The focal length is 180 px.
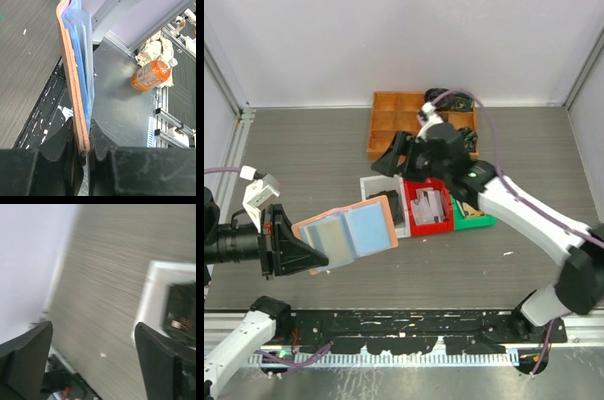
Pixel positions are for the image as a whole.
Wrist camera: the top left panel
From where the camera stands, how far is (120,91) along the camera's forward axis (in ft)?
2.523

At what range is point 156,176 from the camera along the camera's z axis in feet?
0.106

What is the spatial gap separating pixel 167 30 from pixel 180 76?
201.5 cm

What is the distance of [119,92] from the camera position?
2.507ft

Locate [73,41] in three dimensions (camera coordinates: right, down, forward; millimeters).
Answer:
(-16, -36, 112)

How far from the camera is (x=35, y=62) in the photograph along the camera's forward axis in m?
0.582

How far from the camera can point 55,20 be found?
71.1 centimetres

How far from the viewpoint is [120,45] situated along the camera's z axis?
0.898 meters

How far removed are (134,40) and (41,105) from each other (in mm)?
597

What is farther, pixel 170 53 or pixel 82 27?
pixel 170 53

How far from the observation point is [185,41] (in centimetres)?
136.7

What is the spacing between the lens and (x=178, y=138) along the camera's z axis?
867 mm

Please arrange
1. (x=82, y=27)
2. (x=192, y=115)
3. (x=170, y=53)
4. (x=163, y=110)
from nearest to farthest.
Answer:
(x=82, y=27)
(x=163, y=110)
(x=170, y=53)
(x=192, y=115)

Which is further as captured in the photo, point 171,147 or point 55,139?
point 171,147

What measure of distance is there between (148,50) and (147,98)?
0.239 m

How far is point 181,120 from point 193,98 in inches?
26.63

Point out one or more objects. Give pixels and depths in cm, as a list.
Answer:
- orange bottle (150, 76): 74.9 cm

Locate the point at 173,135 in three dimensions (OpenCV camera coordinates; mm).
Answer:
(346, 175, 843)
